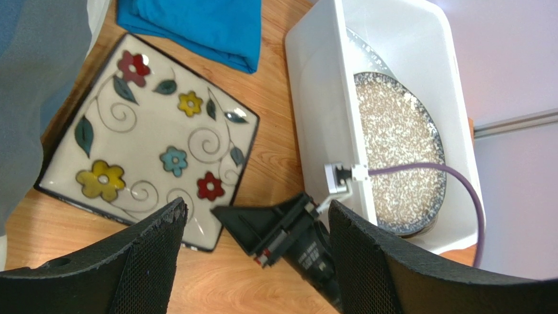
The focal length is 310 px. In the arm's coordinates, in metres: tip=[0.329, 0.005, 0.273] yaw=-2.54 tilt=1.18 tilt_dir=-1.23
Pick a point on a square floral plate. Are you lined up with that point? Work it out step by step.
Square floral plate: at (154, 144)
Where the gripper would land if it went straight down: (139, 223)
Error right in the image ≈ 0.008 m
Error up in the image ≈ 0.096 m
Image right, in the arm's axes = (cos(yaw), sin(yaw)) = (cos(-2.54), sin(-2.54)) = (-0.824, -0.566)
Image up, in the arm's axes = (-sin(yaw), cos(yaw)) = (0.566, -0.824)
Move = error right · image right + error up · image up = 0.008 · (-0.824, -0.566) + 0.096 · (0.566, -0.824) = (0.048, -0.084) m
Target = tip + move = (0.329, 0.005) + (0.048, -0.084) = (0.377, -0.079) m
Distance to move = √(0.048² + (-0.084)²) = 0.097 m
Lined up (within 0.02 m)? 0.097 ≥ 0.02, so no
